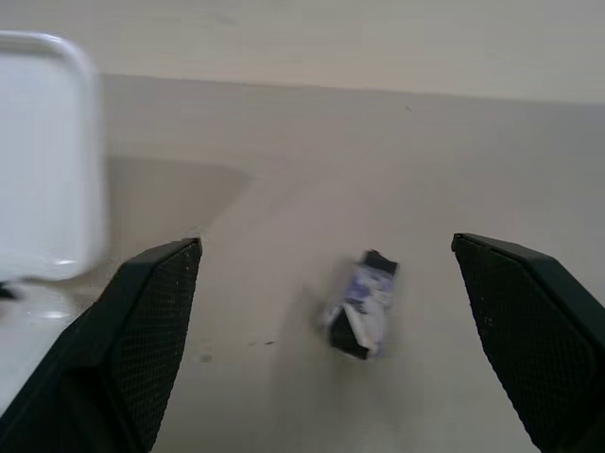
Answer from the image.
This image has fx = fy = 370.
Is the camera closer to the surface at 185,257 than to the surface at 356,362? (yes/no) -> yes
I'm trying to figure out if the surface at 137,390 or the surface at 272,395 is closer to the camera. Which? -> the surface at 137,390
What's the depth to the surface at 161,287? -> 2.9 inches
